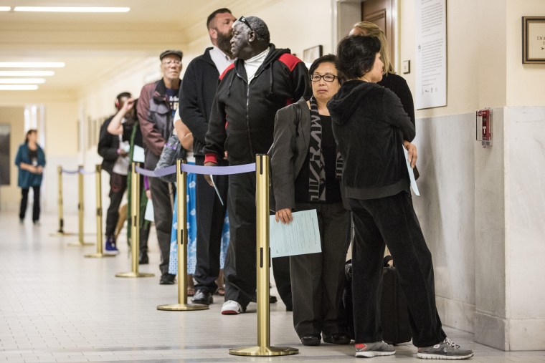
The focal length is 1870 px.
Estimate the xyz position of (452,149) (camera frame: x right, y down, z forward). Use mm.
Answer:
(1100, -197, 11383)

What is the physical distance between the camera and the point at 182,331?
11375 mm

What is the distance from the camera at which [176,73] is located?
54.0 feet

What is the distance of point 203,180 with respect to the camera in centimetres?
1402

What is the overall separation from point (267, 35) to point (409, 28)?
3.30ft

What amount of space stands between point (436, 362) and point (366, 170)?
3.33 feet

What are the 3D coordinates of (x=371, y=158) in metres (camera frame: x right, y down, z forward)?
(0.48, -0.11, 9.17)

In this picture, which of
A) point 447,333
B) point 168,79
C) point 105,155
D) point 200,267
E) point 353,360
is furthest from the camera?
point 105,155

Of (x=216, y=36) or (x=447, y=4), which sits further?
(x=216, y=36)

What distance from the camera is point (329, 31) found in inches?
635

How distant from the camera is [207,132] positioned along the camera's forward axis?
42.6 feet

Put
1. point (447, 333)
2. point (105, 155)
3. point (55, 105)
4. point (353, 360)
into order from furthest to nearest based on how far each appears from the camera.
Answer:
point (55, 105)
point (105, 155)
point (447, 333)
point (353, 360)

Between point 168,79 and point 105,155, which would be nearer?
point 168,79

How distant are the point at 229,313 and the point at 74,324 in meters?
1.28

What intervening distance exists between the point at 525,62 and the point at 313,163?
129 centimetres

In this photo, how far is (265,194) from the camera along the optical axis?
9531 mm

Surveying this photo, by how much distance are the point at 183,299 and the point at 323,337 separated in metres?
3.15

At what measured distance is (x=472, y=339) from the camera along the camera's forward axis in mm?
10727

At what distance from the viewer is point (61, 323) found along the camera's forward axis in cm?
1203

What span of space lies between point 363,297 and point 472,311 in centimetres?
171

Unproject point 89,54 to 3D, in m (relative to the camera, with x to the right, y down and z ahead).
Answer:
(-2.81, -1.97, 28.75)

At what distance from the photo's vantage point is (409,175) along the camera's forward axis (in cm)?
920
